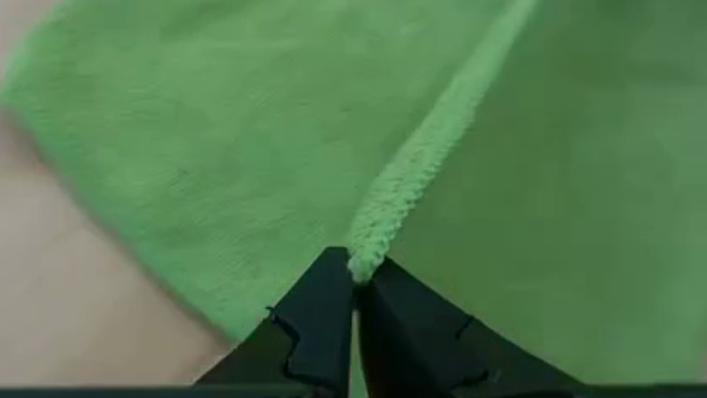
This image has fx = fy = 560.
How far off is the point at column 459, row 258 from whoever took this picture? A rough figure will do. Write numbers in words. -> Nineteen centimetres.
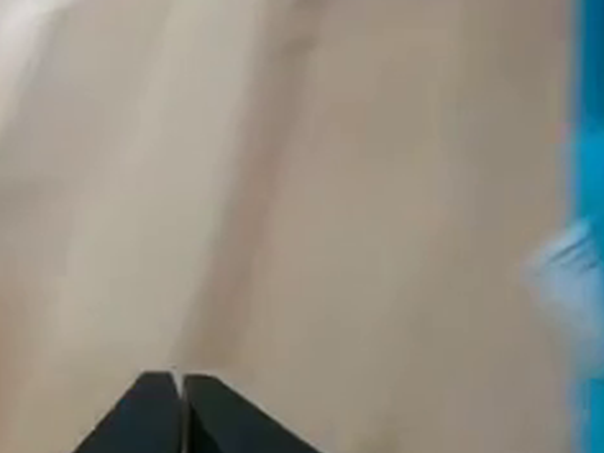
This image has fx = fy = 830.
How far off is the point at column 67, row 336 from whoever took this picture? A rough figure will do. Write numbers in words. -> Nineteen centimetres.
